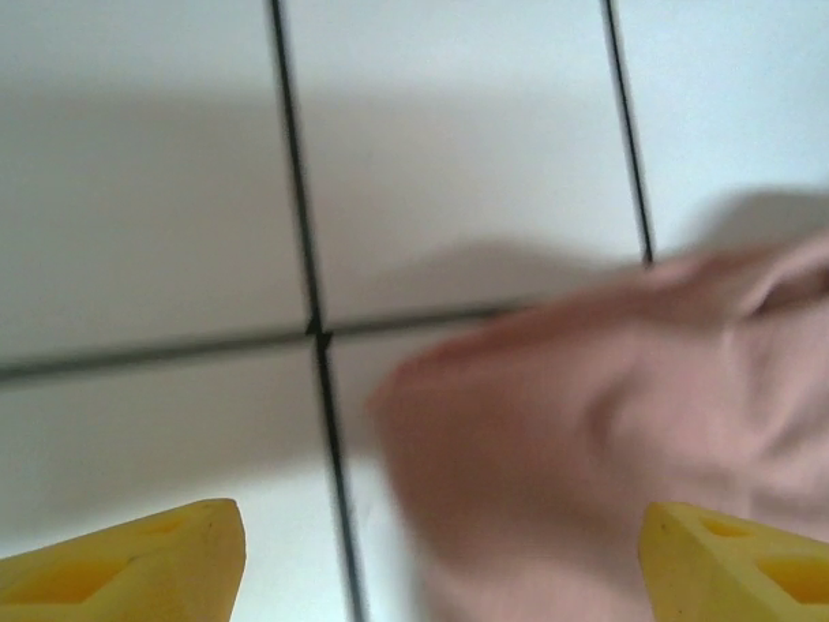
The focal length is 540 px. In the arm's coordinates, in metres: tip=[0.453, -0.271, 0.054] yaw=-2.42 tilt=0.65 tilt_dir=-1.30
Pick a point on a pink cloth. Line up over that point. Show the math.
Pink cloth: pixel (704, 381)
Going straight down, the gripper lands at: (390, 489)
Error right in the picture ~ 0.083 m
Error up in the picture ~ 0.026 m
Picture right, in the arm's axes = (cos(yaw), sin(yaw)) = (cos(-2.42), sin(-2.42)) = (-0.751, -0.661)
Picture up, in the arm's axes = (-sin(yaw), cos(yaw)) = (0.661, -0.751)
Move = error right * picture right + error up * picture up = 0.083 * (-0.751, -0.661) + 0.026 * (0.661, -0.751) = (-0.045, -0.074) m
New position = tip + move = (0.453, -0.271) + (-0.045, -0.074) = (0.408, -0.345) m
Length of the move = sqrt((-0.045)**2 + (-0.074)**2) = 0.087 m
Lined up before the move (within 0.02 m)? 0.087 >= 0.02, so no
